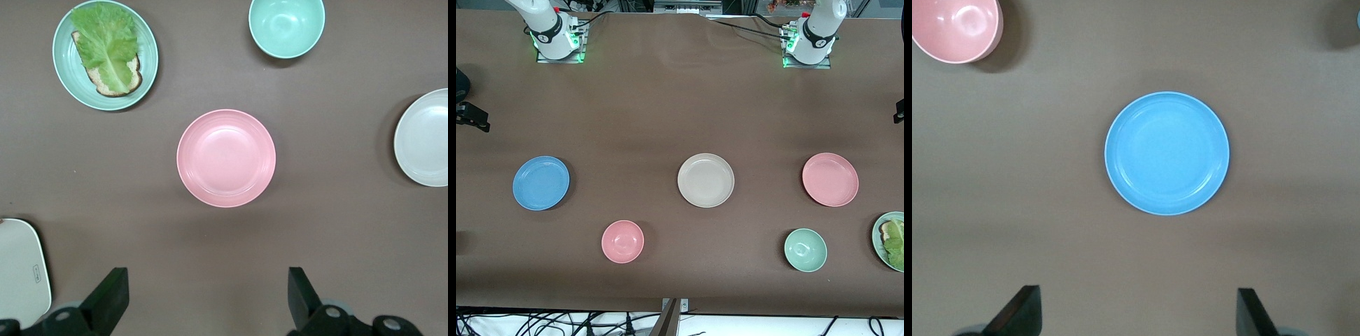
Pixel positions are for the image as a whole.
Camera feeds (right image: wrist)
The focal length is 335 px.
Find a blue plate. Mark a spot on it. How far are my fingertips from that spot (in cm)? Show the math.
Where the fingertips would meet: at (1142, 296), depth ≈ 16.4 cm
Blue plate: at (1168, 153), depth ≈ 54.9 cm
Ahead = object depth - fingertip depth = 54.9 - 16.4 = 38.5 cm
Right of the fingertips ≈ 1.8 cm
Down from the fingertips ≈ -9.4 cm
Straight-line distance = sqrt(ahead^2 + right^2 + down^2) = sqrt(38.5^2 + 1.8^2 + (-9.4)^2) = 39.7 cm
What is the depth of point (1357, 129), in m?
0.54
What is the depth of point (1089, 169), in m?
0.56
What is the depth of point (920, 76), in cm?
53.4
